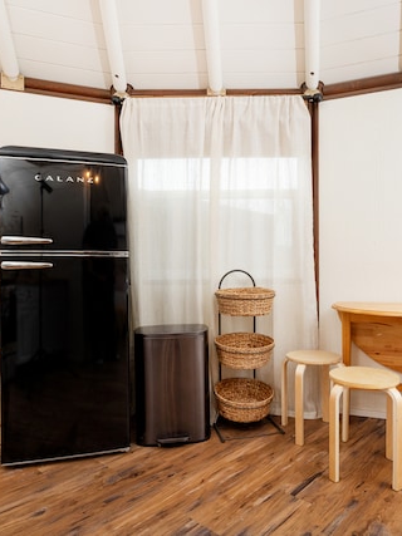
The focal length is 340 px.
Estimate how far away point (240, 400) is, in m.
2.268
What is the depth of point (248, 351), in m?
2.113
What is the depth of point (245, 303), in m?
2.113
